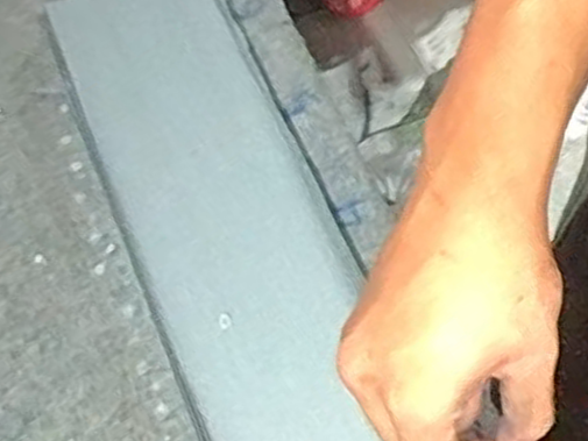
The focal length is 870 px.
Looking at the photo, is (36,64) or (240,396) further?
(36,64)

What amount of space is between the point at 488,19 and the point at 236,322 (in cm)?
20.4

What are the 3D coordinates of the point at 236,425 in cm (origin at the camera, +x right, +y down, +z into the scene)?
(-2.7, 9.9, 42.2)

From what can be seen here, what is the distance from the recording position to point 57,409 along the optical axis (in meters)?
0.473

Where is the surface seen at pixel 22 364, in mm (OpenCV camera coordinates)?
(-144, 79, 492)

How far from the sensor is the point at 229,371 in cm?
44.0

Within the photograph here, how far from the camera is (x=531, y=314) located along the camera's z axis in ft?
1.101

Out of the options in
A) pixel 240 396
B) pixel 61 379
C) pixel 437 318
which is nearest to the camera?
pixel 437 318

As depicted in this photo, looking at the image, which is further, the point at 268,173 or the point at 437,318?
the point at 268,173

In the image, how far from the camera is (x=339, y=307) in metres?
0.453

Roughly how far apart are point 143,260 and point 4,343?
0.088m

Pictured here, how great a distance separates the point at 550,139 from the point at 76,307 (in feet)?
0.969

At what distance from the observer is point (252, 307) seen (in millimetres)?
462

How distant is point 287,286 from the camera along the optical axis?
466mm

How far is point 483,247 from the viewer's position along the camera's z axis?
1.084 ft

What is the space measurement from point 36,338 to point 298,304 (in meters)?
0.150

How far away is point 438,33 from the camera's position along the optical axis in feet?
6.177

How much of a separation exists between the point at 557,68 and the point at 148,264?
0.850ft

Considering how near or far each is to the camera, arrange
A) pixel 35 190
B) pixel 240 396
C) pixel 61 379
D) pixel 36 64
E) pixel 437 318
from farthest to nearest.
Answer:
pixel 36 64
pixel 35 190
pixel 61 379
pixel 240 396
pixel 437 318

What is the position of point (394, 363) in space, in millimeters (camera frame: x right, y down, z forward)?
(38, 55, 330)

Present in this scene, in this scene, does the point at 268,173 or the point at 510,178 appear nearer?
the point at 510,178

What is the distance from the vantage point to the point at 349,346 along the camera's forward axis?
0.354 m

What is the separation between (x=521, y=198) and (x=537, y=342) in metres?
0.061
